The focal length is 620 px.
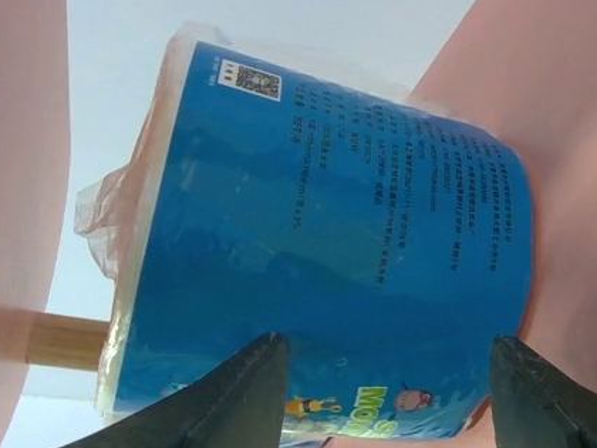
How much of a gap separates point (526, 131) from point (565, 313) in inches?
2.50

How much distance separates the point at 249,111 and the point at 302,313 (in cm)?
5.2

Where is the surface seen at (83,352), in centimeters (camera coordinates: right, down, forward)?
(-11.9, 7.3, 36.6)

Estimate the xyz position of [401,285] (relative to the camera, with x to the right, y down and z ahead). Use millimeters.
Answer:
(27, 16, 157)

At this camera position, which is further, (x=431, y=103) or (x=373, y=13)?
(x=373, y=13)

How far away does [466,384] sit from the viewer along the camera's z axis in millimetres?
165

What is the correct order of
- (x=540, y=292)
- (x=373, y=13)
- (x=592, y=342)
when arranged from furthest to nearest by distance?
(x=373, y=13)
(x=540, y=292)
(x=592, y=342)

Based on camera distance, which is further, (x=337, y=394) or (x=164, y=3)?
(x=164, y=3)

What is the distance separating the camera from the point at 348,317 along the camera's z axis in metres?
0.156

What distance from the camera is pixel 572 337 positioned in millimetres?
141

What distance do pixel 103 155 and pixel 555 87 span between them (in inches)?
18.88

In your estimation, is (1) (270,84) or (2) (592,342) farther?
(1) (270,84)

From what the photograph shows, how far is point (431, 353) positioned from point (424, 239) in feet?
0.101

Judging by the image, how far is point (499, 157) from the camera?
0.180m

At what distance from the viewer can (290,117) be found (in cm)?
16.3

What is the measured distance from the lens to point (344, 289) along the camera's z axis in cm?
15.5

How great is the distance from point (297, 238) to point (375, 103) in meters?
0.054

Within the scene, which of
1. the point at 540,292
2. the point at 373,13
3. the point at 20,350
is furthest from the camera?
the point at 373,13

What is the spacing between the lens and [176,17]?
0.476 metres

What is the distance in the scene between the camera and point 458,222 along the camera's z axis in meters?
0.162

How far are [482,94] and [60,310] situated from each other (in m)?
0.680

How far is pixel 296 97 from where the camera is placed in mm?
169

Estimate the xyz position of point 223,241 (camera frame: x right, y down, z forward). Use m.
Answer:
(-0.017, 0.004, 0.151)
